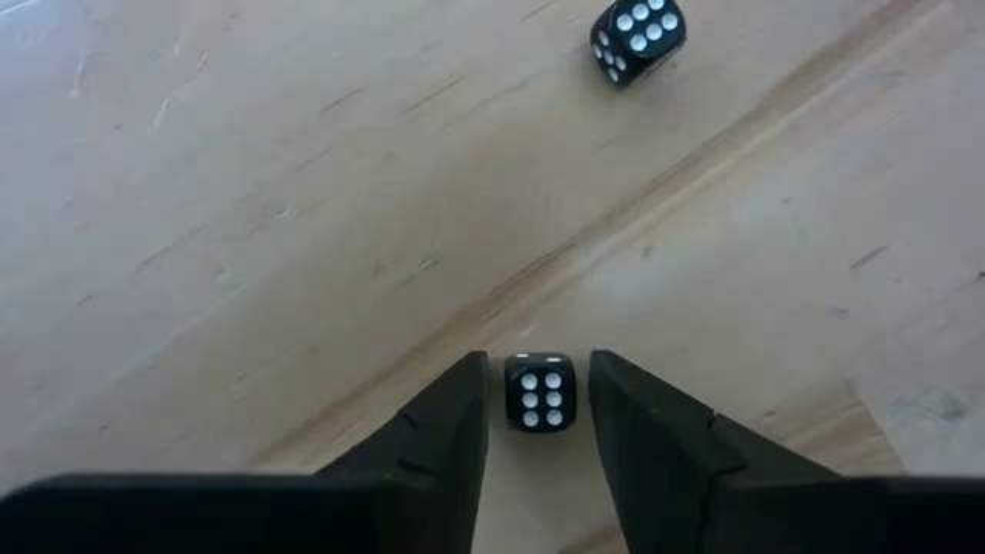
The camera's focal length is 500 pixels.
Input: For this image, determine the depth of the small black die located at (542, 402).
Options: 20.3cm | 9.7cm
Output: 9.7cm
Input: How far should the jaws open to grab the small black die located at (542, 402) (centimeters)?
Output: 1.3cm
